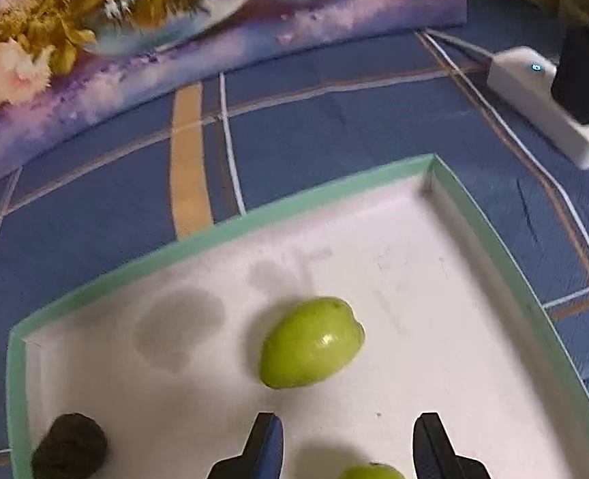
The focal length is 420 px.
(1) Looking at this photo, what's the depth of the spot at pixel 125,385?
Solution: Roughly 8.5 inches
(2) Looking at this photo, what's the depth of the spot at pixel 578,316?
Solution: Roughly 7.5 inches
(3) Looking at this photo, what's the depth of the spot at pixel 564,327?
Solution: Roughly 7.4 inches
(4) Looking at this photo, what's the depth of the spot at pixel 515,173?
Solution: Roughly 9.7 inches
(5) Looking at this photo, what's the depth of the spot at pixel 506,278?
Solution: Roughly 7.6 inches
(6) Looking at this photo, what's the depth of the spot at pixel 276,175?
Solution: Roughly 10.9 inches
